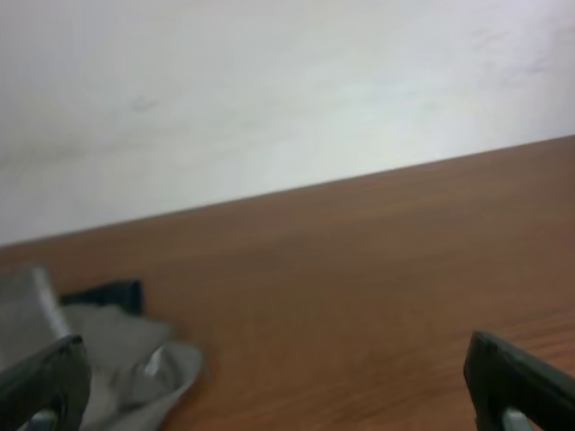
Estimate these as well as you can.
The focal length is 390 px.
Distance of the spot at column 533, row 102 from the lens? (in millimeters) about 695mm
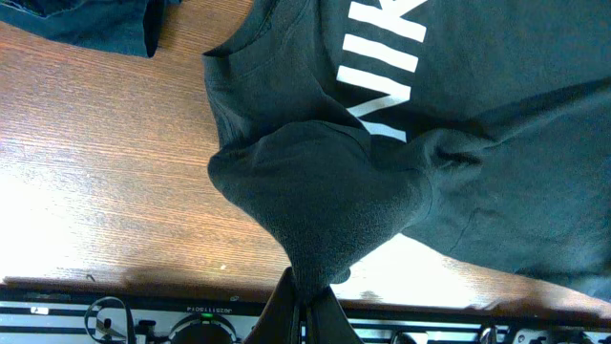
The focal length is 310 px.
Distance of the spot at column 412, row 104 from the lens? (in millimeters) about 327mm
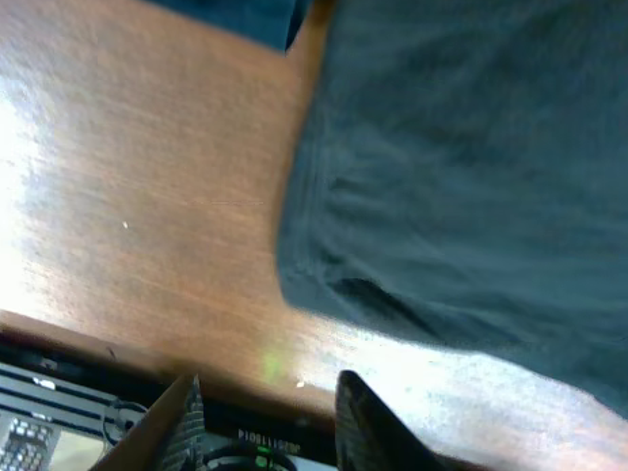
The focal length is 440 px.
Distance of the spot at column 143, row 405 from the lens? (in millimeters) about 275mm
